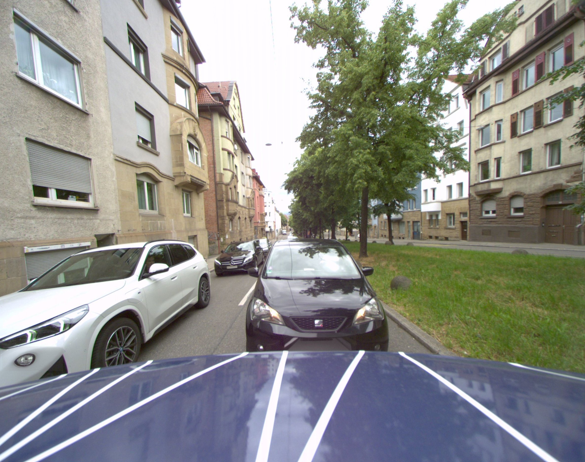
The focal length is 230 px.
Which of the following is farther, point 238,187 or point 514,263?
point 238,187

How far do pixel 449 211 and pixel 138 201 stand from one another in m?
30.2

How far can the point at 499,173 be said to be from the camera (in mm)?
23242

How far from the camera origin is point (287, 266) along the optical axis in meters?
4.36

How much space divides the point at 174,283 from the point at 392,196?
956 centimetres

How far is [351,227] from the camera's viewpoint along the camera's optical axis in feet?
96.3

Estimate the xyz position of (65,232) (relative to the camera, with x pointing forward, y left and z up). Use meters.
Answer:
(6.42, 6.71, -0.04)

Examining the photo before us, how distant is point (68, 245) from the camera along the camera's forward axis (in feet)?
21.1

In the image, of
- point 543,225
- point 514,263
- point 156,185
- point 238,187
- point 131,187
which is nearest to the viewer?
point 514,263

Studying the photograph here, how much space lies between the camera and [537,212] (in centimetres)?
1748

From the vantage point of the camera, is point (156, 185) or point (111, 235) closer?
point (111, 235)

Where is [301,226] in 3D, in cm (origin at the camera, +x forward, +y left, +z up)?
(5538, -188, 100)

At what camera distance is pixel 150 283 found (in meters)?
3.15

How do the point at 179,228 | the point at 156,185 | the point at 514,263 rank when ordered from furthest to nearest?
the point at 179,228 → the point at 156,185 → the point at 514,263

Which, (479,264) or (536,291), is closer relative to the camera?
(536,291)

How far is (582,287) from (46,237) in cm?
1274

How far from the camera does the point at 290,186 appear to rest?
1662 cm

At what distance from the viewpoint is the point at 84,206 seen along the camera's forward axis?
7457mm

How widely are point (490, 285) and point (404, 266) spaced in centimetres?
340

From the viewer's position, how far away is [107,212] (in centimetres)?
801

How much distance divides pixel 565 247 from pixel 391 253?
12588 mm

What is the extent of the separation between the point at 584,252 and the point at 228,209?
981 inches

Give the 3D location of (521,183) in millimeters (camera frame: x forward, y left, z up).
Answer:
(18652, -18039, 3711)
